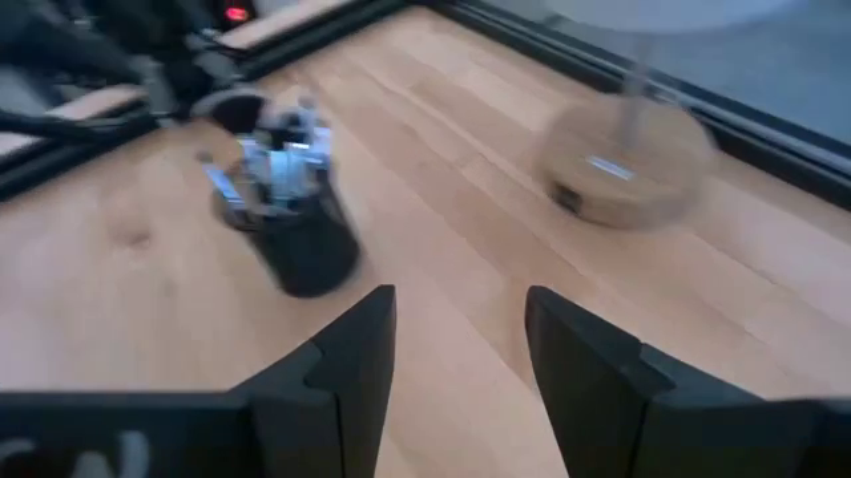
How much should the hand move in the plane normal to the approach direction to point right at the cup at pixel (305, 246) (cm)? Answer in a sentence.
Aligning the claw with the cup at pixel (305, 246) in the gripper's frame takes 9.9cm left and 5.8cm down.
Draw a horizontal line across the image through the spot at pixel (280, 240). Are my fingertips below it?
Yes.
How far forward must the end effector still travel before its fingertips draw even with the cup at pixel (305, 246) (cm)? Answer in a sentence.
The along-axis distance from the fingertips to the cup at pixel (305, 246) works out to 19.9cm.
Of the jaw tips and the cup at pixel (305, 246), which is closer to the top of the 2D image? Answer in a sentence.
The cup at pixel (305, 246) is closer to the top edge than the jaw tips.
